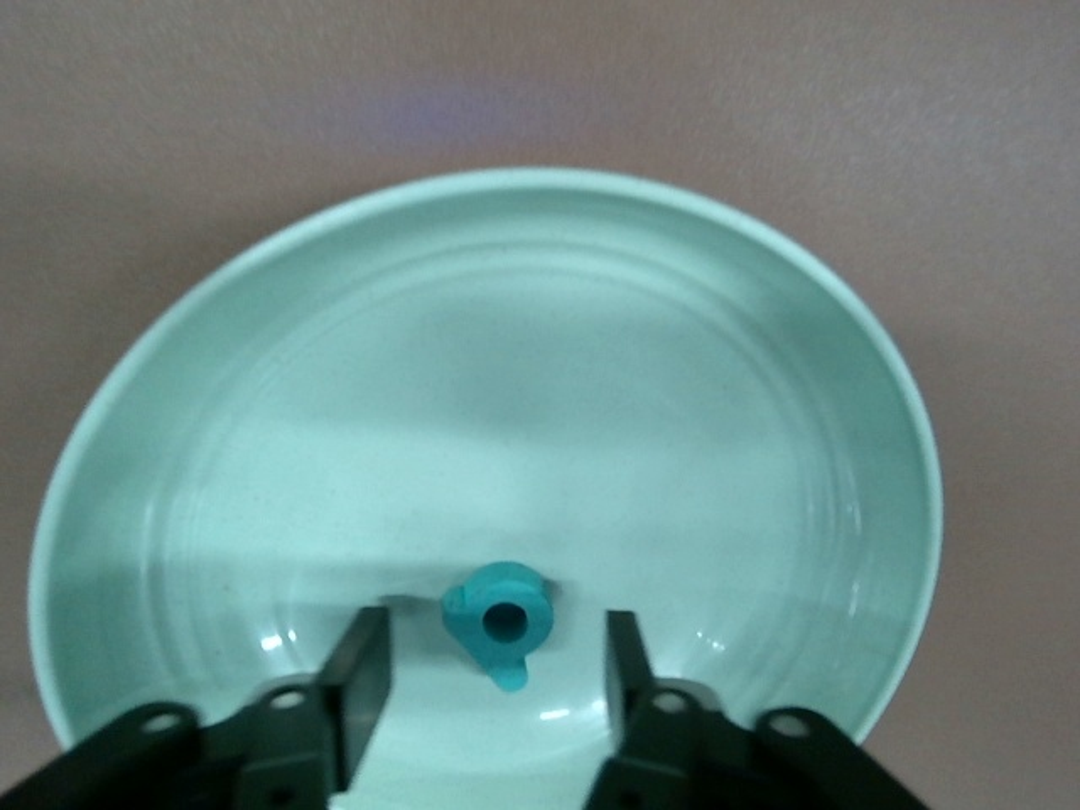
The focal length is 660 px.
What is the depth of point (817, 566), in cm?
17.2
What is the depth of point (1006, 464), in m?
0.184
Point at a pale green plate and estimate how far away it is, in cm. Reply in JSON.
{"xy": [507, 323], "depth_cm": 14.1}
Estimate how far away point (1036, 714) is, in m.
0.220
